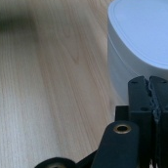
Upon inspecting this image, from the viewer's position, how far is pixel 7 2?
35.6cm

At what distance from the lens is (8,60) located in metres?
0.28

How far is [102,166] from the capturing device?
0.06 meters

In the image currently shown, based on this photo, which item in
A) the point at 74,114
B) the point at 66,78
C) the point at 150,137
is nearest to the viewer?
the point at 150,137

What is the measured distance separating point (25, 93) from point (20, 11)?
0.15 m

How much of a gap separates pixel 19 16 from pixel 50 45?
3.22 inches

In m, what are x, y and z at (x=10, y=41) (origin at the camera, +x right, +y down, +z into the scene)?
(-0.093, -0.055, 0.298)

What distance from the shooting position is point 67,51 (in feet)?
0.92

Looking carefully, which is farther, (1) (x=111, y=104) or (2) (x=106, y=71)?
(2) (x=106, y=71)

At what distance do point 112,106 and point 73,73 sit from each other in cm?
6.3

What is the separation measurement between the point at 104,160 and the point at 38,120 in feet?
0.57

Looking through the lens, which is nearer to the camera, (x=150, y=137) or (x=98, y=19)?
(x=150, y=137)

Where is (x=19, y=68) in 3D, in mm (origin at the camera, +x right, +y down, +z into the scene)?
(-73, -18, 267)

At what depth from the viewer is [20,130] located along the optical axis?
0.22 metres

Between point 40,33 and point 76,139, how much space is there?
0.538ft

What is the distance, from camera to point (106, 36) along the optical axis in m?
0.29

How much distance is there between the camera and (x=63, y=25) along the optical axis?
0.31 metres

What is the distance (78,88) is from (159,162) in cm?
17.2

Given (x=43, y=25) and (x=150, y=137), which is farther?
(x=43, y=25)

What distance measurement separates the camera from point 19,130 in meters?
0.22

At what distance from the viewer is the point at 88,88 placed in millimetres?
240

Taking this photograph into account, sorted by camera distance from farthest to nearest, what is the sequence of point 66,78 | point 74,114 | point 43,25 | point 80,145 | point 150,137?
point 43,25
point 66,78
point 74,114
point 80,145
point 150,137

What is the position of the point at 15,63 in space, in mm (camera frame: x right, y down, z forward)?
(-79, -24, 273)
